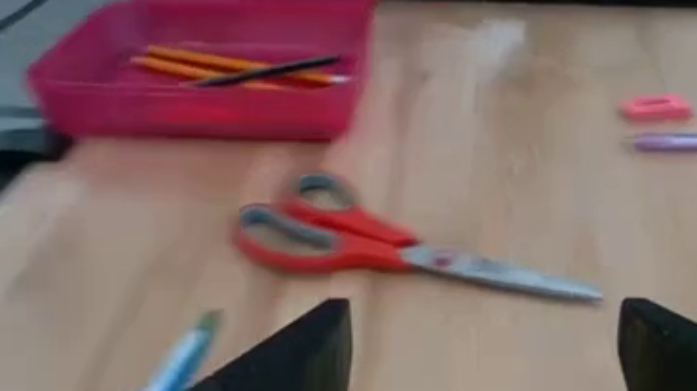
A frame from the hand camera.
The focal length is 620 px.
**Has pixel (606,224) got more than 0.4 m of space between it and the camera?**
No

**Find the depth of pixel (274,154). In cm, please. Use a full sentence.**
Pixel (274,154) appears at a camera distance of 39.9 cm.

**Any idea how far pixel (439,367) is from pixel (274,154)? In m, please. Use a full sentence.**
Pixel (439,367) and pixel (274,154) sit about 0.190 m from each other.

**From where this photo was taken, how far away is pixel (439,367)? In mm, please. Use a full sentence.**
Pixel (439,367) lies at roughly 263 mm from the camera.

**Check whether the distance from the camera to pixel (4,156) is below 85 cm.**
Yes

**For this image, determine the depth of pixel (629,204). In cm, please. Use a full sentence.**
Relative to the camera, pixel (629,204) sits at a depth of 33.7 cm.

